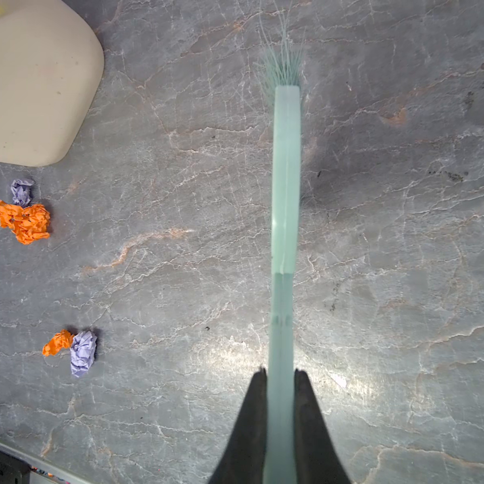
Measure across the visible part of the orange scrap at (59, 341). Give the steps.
Actual size ~ 4.1 cm
Edges: (43, 353), (71, 334)
Size in pixels = sqrt((71 - 43)**2 + (353 - 334)**2) = 34 px
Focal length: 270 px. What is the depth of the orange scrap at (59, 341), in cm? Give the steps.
Distance from the camera = focal length * actual size / size in pixels = 270 * 4.1 / 34 = 32.6 cm
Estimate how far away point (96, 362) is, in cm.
33.5
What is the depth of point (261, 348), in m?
0.268
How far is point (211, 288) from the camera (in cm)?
28.4
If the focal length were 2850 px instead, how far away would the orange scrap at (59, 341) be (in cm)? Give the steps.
Distance from the camera = focal length * actual size / size in pixels = 2850 * 4.1 / 34 = 343.7 cm
